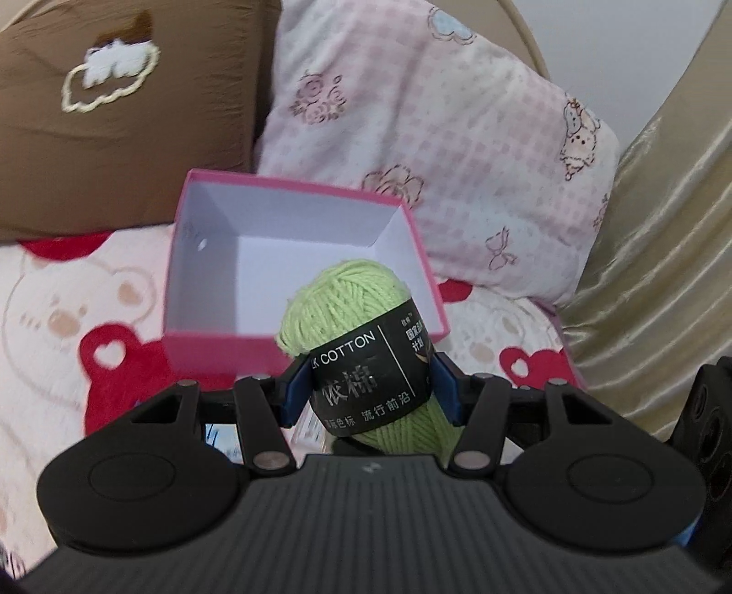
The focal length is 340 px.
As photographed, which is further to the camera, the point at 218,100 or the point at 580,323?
the point at 580,323

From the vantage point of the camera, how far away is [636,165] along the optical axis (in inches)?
26.86

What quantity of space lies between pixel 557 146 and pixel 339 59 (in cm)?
36.7

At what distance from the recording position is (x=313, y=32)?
0.34 meters

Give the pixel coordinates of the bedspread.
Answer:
(60,320)

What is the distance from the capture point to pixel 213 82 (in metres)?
0.33

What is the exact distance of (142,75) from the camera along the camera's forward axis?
27.8 cm

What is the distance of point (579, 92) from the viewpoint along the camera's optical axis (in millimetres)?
528

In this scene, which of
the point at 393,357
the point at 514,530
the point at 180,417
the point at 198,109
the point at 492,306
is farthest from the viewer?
the point at 492,306

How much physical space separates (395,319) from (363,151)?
352 mm

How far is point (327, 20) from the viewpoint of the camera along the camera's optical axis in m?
0.33

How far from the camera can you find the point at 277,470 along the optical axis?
2.29 inches

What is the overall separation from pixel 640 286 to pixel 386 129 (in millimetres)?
799

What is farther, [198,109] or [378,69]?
[378,69]

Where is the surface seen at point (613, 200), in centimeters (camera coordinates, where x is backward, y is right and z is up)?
(-75.2, 67.9, 22.7)

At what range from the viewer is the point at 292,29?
1.143 ft

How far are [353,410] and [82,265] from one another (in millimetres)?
414

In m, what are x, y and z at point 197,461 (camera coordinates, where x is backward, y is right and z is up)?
(-0.055, -0.034, -0.036)

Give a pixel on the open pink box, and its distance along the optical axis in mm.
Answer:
[192, 293], 376 mm
